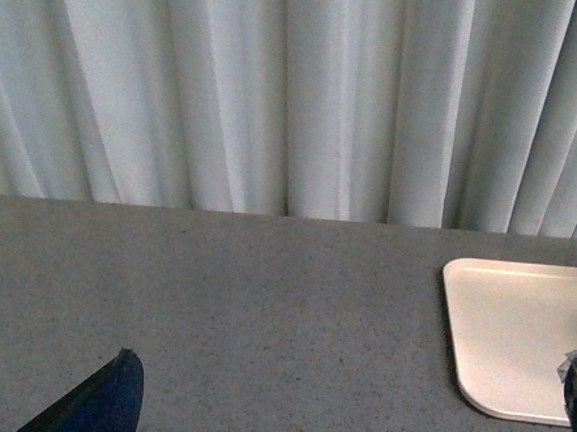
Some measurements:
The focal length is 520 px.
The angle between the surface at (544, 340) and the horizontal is 0 degrees.
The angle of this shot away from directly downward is 65 degrees.
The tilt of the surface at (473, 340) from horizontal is 3 degrees.
